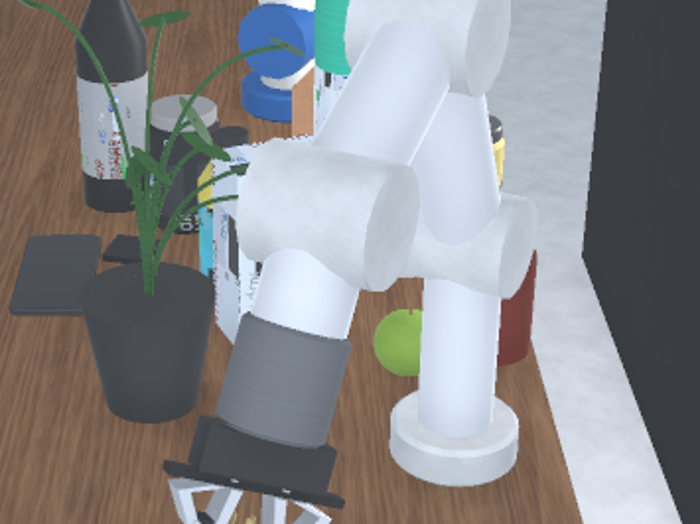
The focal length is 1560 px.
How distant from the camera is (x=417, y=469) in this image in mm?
1251

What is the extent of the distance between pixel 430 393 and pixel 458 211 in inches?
6.96

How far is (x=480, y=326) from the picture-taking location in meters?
1.205

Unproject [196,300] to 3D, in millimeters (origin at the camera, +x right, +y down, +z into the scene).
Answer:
(-128, 32, 1295)

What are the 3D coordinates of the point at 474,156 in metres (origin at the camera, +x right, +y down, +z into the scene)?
(0.086, -0.073, 1.097)

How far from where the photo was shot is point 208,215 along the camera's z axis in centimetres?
146.7

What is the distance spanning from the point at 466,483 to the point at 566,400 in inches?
49.85

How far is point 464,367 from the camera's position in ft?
4.003

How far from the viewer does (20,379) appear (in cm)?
137.2

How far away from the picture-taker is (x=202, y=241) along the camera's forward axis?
1.490 metres

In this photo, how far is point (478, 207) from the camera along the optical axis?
113.6 centimetres

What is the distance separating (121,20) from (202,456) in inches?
30.45

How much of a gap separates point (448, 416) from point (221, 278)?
0.288 meters

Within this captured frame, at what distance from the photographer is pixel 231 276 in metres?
1.401

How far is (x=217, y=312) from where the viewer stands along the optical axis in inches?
57.33

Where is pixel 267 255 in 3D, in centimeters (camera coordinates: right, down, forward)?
(-4.9, -0.4, 93.2)
